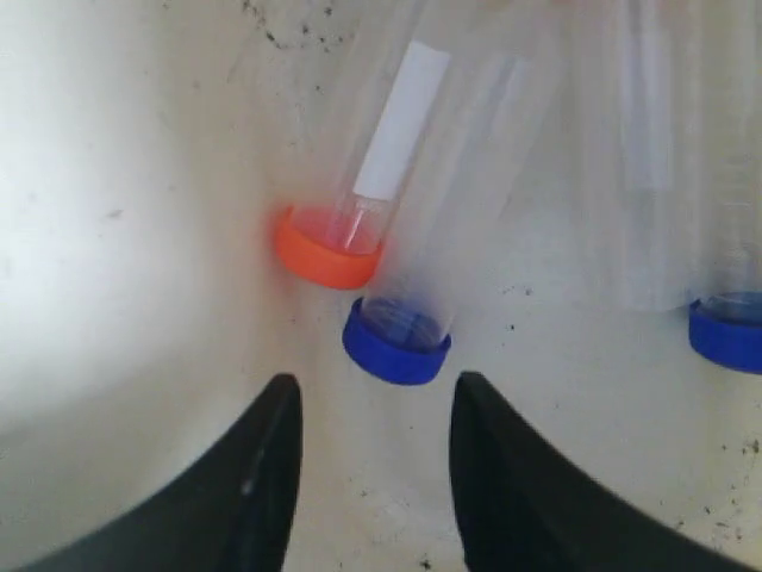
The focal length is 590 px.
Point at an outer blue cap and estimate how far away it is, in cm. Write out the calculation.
Position in the image: (726, 335)
Endpoints: (718, 363), (732, 319)
Span in the image = √((732 − 718)² + (363 − 319)²) = 46 px
Real span ≈ 1.3 cm
Distance = focal length × real span / span in the image = 590 × 1.3 / 46 = 16.7 cm
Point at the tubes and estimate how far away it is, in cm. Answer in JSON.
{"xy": [405, 156], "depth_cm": 18.9}
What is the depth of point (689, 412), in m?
0.196
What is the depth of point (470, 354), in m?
0.209
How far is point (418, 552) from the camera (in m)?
0.249
